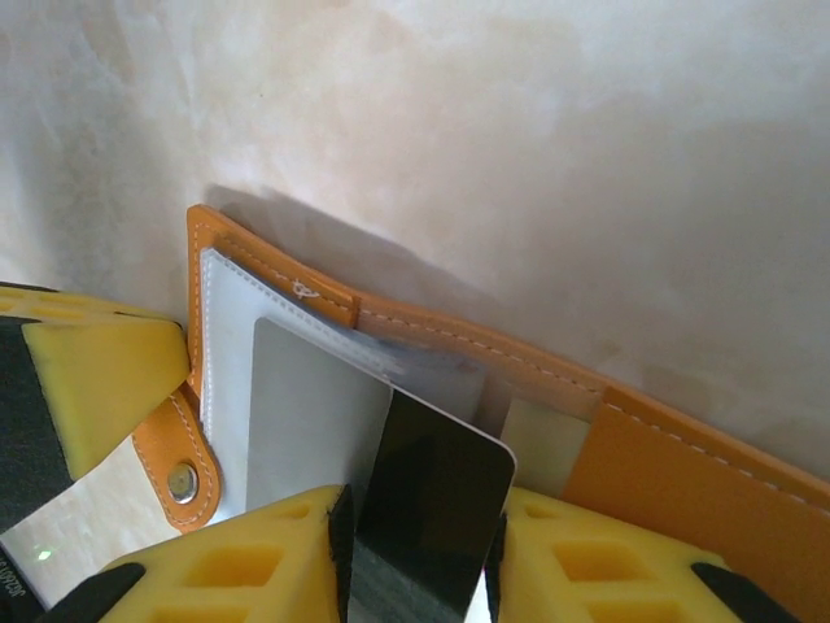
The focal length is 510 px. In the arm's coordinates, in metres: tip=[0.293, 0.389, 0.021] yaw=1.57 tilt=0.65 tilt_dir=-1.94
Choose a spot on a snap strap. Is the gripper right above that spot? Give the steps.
Snap strap: pixel (182, 474)
Going straight down, the gripper lands at: (418, 509)
Error right in the image ≈ -0.074 m
Error up in the image ≈ -0.016 m (measured in the arm's xy plane; from this camera angle, the point appears above the landing spot)
Image right, in the arm's axes = (cos(yaw), sin(yaw)) = (cos(1.57), sin(1.57)) = (0.001, 1.000)
Image up, in the arm's axes = (-sin(yaw), cos(yaw)) = (-1.000, 0.001)
Move = error right * image right + error up * image up = -0.074 * (0.001, 1.000) + (-0.016) * (-1.000, 0.001) = (0.016, -0.074) m
Goal = tip + move = (0.293, 0.389) + (0.016, -0.074) = (0.309, 0.315) m
Distance to move = sqrt(0.016^2 + (-0.074)^2) = 0.076 m
Lined up (within 0.02 m)? 0.076 >= 0.02, so no
